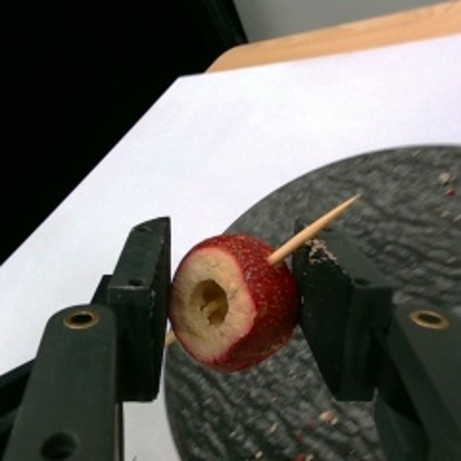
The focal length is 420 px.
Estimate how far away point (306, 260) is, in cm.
9.4
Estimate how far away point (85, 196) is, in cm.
47.8
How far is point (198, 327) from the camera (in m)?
0.092
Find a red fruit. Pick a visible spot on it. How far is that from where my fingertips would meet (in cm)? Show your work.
Where the fingertips would meet: at (235, 254), depth ~ 11.2 cm
Red fruit: at (235, 294), depth ~ 8.8 cm
Ahead = object depth - fingertip depth = 8.8 - 11.2 = -2.4 cm
Right of the fingertips ~ -0.2 cm
Down from the fingertips ~ 0.7 cm
Straight-line distance = sqrt(ahead**2 + right**2 + down**2) = sqrt((-2.4)**2 + (-0.2)**2 + 0.7**2) = 2.5 cm
